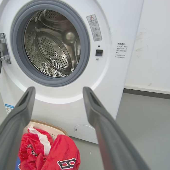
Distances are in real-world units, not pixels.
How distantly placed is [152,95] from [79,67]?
0.887 m

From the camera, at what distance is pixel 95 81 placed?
19.07 inches

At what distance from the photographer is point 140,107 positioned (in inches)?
39.08

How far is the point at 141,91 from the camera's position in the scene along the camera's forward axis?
112.8 centimetres

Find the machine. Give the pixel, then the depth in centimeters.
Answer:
(114, 77), 44.7 centimeters

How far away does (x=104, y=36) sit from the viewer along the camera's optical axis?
40.6 centimetres

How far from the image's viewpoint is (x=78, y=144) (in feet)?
2.127

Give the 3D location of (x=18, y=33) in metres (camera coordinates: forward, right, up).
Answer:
(0.455, -0.277, 0.221)

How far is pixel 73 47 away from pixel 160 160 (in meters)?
0.772

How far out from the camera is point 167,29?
89.3 cm

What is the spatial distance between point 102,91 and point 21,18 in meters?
0.418

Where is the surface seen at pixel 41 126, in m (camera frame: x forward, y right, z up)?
(0.558, -0.211, -0.201)

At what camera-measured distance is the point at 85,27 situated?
0.404 meters

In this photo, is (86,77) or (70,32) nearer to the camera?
(86,77)

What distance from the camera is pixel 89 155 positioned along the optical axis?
608 millimetres

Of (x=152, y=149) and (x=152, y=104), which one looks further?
(x=152, y=104)

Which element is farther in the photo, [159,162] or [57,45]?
[57,45]

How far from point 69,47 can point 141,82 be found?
0.658 metres
